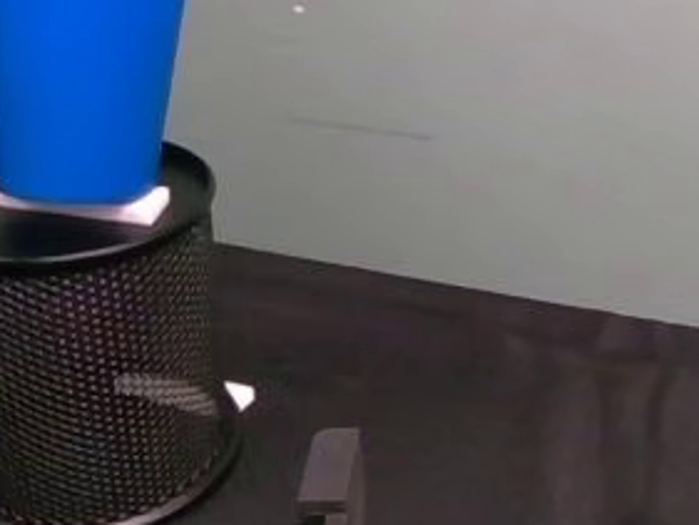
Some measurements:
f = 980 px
Please determine how far apart the surface at (21, 230) and the surface at (518, 376) are. Use cm. Roughly is fine. Answer in a sentence.
Answer: That's roughly 20 cm.
Which one's nearer, the surface at (518, 376) or the surface at (21, 230)? Tell me briefly.
Answer: the surface at (21, 230)
distance camera the surface at (307, 26)
Use cm. Roughly is fine. Answer in a sentence.
Answer: The depth is 74 cm.
More than 50 cm between the camera and the surface at (613, 197)? Yes or no?
Answer: yes
Which is closest to the camera between the surface at (307, 424) and the surface at (600, 304)? Tell me briefly.
Answer: Closer: the surface at (307, 424)
